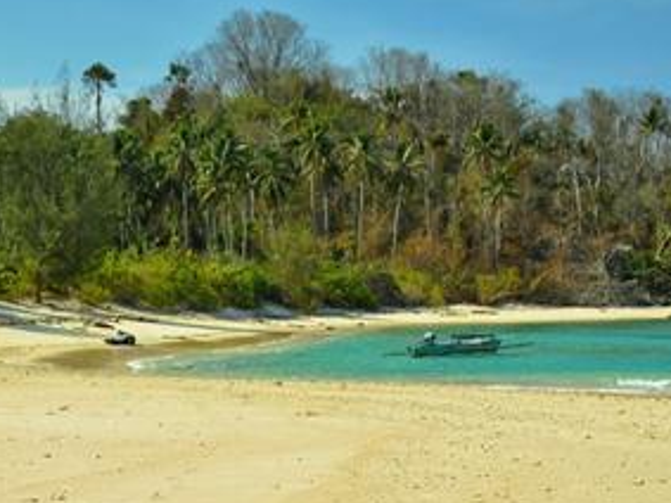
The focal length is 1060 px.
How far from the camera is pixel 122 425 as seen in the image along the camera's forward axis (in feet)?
50.8

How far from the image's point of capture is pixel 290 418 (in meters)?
17.1

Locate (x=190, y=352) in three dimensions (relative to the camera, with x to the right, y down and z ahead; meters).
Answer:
(-5.20, 3.62, 37.86)

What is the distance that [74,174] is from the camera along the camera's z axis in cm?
5558

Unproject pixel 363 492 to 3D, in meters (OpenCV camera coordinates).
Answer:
(0.29, 2.45, 10.83)

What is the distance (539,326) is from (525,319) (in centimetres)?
663

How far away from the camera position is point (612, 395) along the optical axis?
922 inches

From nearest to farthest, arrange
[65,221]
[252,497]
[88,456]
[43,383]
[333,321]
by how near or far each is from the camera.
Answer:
1. [252,497]
2. [88,456]
3. [43,383]
4. [65,221]
5. [333,321]

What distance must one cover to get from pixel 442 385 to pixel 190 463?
45.1 ft

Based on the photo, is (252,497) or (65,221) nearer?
(252,497)

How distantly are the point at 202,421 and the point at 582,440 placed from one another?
557 cm

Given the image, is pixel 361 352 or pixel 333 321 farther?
pixel 333 321

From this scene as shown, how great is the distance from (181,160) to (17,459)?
212 ft

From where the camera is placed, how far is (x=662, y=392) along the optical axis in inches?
965

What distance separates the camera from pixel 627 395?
23579 millimetres

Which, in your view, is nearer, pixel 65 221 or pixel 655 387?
pixel 655 387

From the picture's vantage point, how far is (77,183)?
55.5m

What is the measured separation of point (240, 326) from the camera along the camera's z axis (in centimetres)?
5568

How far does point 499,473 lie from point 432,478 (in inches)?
33.1

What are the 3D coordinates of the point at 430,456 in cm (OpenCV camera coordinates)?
(117, 257, 1342)

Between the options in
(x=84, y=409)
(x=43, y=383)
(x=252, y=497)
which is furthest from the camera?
(x=43, y=383)

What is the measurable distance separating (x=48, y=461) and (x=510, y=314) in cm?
6745

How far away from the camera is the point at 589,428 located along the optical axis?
16771 millimetres
